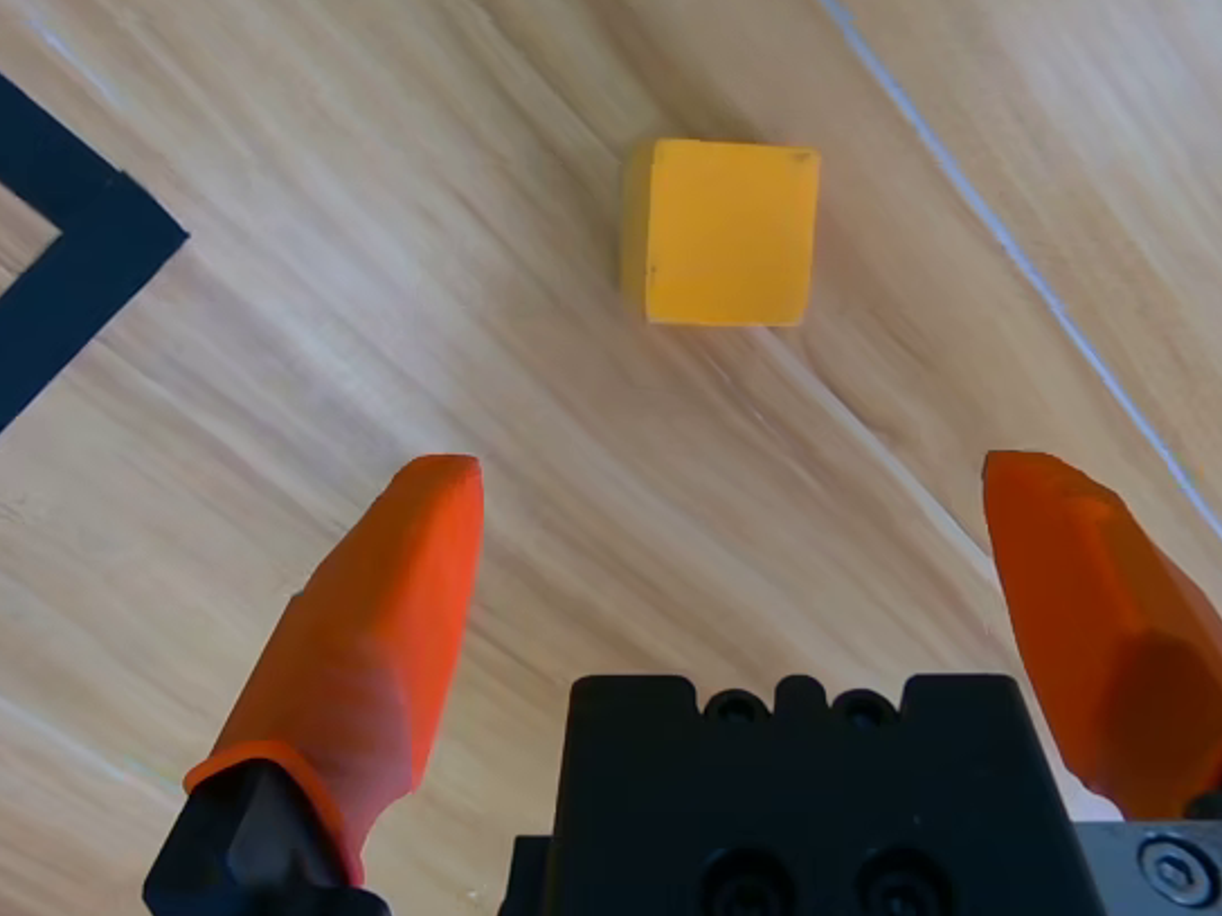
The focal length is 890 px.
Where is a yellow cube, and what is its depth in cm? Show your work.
Location: (716, 246)
Edges: (712, 325), (724, 144)
Apparent size = sqrt((724 - 712)**2 + (325 - 144)**2) = 181 px
Real size ~ 4.0 cm
Distance from the camera = focal length * real size / apparent size = 890 * 4.0 / 181 = 19.7 cm
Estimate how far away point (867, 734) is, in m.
0.075
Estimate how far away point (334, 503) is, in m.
0.236
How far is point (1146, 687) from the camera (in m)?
0.104
